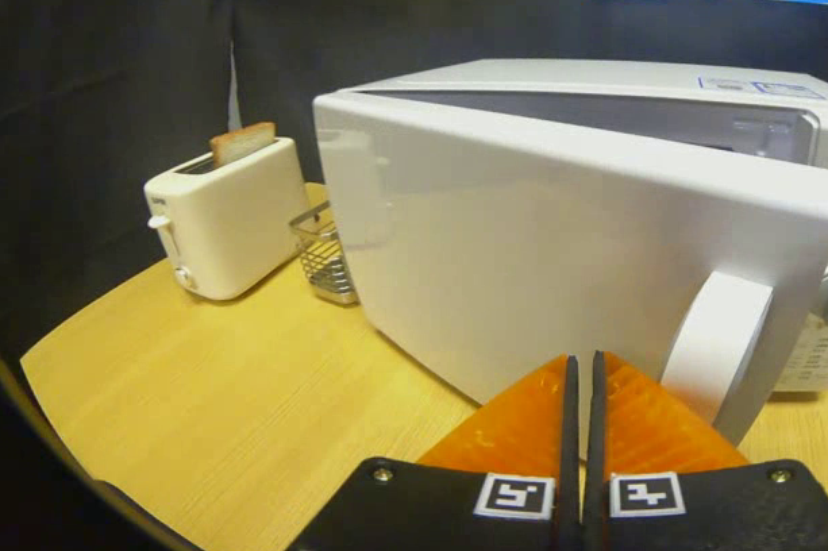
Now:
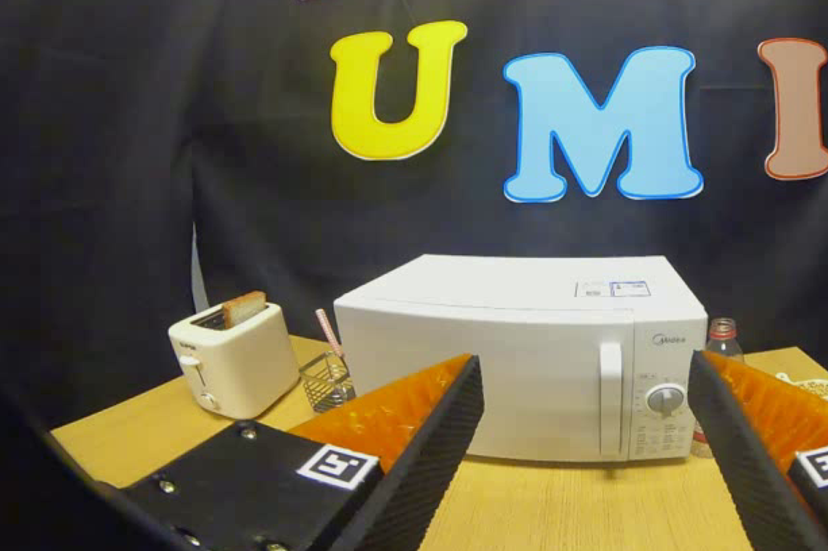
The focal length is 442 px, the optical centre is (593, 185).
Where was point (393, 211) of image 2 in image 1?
[452, 21]
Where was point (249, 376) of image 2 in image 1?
[234, 238]
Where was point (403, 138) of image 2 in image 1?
out of view
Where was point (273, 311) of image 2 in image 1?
[280, 146]
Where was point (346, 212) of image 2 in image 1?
[393, 33]
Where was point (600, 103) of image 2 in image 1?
out of view
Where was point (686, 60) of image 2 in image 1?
out of view
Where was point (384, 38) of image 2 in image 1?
out of view
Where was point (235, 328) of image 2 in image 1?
[219, 171]
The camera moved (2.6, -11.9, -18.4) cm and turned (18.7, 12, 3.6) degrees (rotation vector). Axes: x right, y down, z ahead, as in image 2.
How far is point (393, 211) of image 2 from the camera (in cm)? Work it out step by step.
In image 1: (452, 21)
Lens distortion: too large to triangulate
Estimated depth ≈ 79.0 cm
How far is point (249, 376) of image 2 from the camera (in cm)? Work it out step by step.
In image 1: (234, 238)
Lens distortion: too large to triangulate
Estimated depth ≈ 42.6 cm
